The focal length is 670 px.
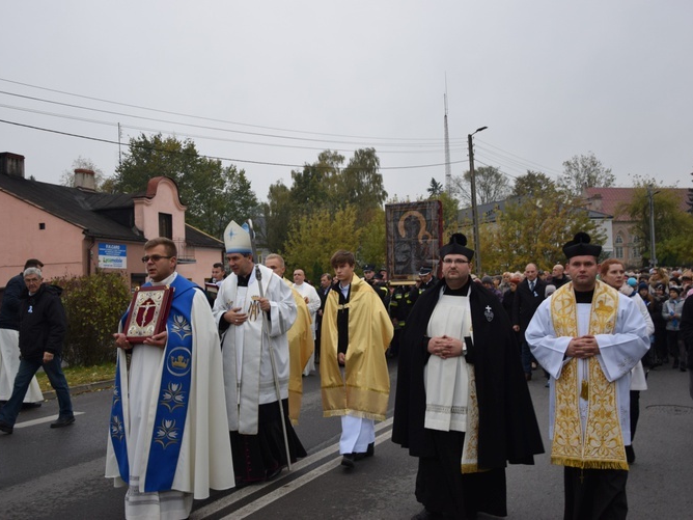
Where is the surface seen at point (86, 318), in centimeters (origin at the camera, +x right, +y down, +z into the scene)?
(-540, 121, 1385)

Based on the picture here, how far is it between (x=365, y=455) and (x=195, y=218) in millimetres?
46734

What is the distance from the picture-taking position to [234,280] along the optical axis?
6357mm

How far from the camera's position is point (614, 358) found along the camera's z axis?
4319 mm

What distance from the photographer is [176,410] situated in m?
4.87

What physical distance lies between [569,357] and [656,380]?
878 centimetres

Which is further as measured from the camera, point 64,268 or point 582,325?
point 64,268

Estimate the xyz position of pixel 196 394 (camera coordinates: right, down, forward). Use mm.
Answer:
(-1117, 1005, 4974)

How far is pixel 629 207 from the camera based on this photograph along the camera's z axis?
5662 cm

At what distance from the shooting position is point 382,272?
1688 centimetres

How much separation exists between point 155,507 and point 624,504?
316cm

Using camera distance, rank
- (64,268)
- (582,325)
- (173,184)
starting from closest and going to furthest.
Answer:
1. (582,325)
2. (64,268)
3. (173,184)

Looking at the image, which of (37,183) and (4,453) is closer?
(4,453)

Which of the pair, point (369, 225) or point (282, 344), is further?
point (369, 225)

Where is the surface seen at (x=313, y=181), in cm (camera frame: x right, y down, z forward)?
(-313, -755, 6404)

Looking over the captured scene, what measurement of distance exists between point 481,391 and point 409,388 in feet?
1.86

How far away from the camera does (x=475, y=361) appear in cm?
465

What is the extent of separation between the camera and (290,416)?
6.68m

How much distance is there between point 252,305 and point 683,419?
5.87 meters

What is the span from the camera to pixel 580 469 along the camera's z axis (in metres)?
4.38

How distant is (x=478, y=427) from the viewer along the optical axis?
4603 mm

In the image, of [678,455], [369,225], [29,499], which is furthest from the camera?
[369,225]

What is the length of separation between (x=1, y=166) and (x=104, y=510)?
2980 centimetres
